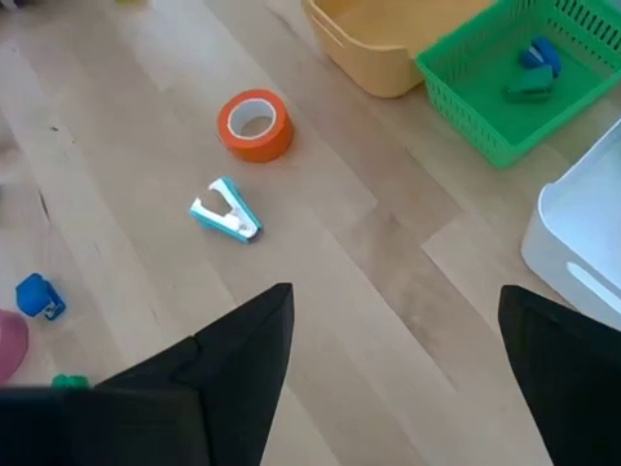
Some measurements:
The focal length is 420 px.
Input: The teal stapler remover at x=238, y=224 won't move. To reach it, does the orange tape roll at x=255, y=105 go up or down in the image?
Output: down
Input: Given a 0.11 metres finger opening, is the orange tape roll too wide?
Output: no
